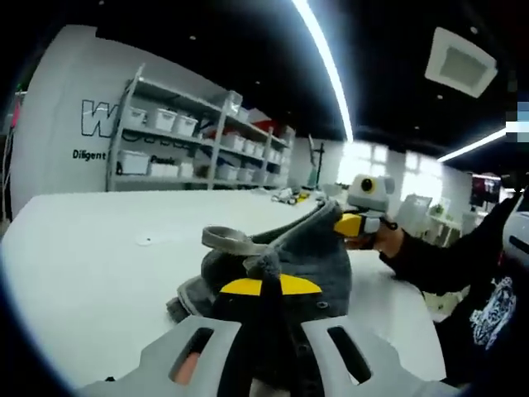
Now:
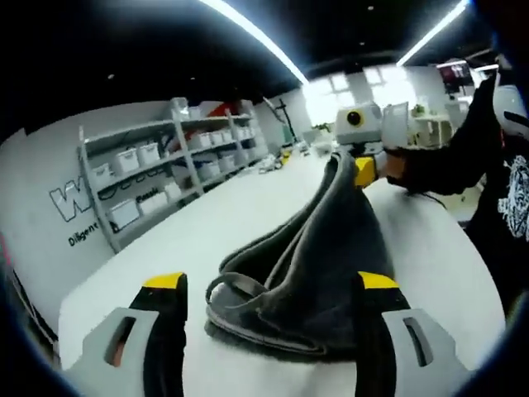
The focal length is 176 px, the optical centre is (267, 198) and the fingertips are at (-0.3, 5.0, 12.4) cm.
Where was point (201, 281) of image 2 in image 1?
[173, 270]
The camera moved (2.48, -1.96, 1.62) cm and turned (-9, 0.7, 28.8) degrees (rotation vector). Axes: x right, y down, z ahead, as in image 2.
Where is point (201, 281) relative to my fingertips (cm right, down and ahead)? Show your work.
In image 1: (173, 270)
Lens distortion: too large to triangulate
Depth ~ 29.6 cm
Right of the camera ~ -12.8 cm
Down from the camera ~ 16.2 cm
From the fingertips = (right, down, depth) - fingertips = (-12.8, 16.2, 29.6) - (-0.3, 5.0, 12.4) = (-12.5, 11.2, 17.2) cm
Would closing now pinch that exact spot? no
